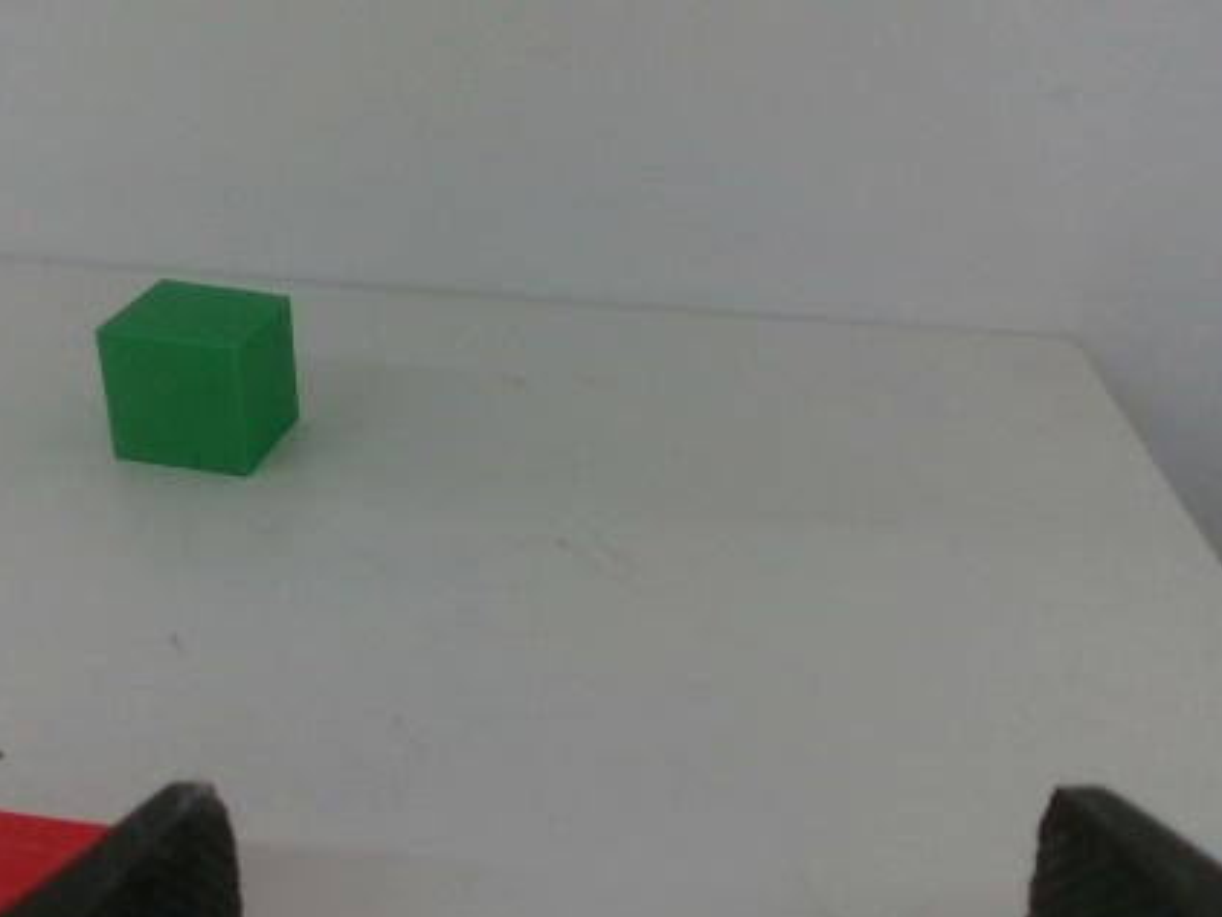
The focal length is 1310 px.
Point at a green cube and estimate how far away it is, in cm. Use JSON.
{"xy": [195, 343], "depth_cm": 46.3}
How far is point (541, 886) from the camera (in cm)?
32.4
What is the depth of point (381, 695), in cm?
38.4
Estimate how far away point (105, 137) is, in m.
0.62
